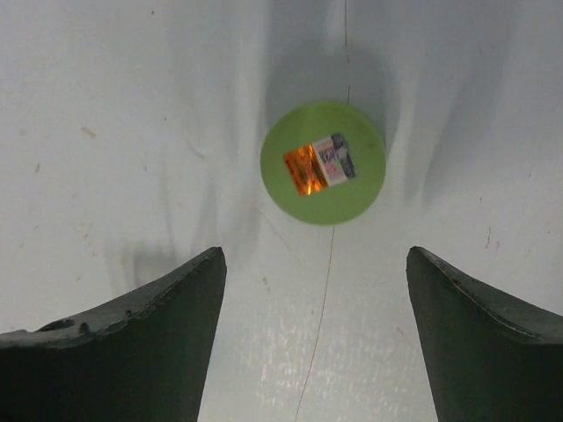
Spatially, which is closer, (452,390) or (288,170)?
(452,390)

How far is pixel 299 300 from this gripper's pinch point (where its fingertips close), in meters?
0.050

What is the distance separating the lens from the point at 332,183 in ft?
0.480

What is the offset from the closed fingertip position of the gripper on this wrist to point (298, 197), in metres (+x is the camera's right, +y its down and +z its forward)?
(-0.007, -0.023, 0.003)

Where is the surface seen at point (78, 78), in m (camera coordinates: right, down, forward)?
(-0.090, -0.059, 0.177)

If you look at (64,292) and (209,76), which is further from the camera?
(64,292)

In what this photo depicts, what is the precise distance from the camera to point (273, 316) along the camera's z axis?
7.77 inches

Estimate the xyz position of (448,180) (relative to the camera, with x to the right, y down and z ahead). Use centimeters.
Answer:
(7.0, -1.3, 15.2)

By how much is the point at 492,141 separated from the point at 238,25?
0.111 m

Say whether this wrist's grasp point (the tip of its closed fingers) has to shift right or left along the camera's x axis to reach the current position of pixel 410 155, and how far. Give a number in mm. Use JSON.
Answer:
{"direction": "right", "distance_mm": 40}

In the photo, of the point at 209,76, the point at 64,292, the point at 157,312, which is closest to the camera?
the point at 157,312

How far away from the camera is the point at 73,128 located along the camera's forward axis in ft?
0.612

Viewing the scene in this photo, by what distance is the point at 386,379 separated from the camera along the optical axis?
0.195 meters

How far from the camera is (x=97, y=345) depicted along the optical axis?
6.7cm

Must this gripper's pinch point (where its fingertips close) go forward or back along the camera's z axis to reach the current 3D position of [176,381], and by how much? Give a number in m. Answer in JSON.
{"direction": "back", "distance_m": 0.047}

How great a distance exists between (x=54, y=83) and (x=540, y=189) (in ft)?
0.709

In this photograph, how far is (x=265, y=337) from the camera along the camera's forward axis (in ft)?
0.668

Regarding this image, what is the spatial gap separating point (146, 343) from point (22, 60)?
0.161 meters

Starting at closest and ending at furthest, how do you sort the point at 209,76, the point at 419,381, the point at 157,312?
1. the point at 157,312
2. the point at 209,76
3. the point at 419,381

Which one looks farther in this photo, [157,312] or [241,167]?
[241,167]

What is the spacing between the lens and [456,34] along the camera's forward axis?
5.24 inches

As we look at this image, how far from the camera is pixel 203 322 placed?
12.4cm

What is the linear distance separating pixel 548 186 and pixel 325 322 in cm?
11.9

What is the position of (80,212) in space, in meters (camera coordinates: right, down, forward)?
(-0.102, 0.001, 0.203)

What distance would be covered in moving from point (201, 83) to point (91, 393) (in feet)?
0.423

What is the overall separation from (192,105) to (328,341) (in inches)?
5.22

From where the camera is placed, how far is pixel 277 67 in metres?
0.154
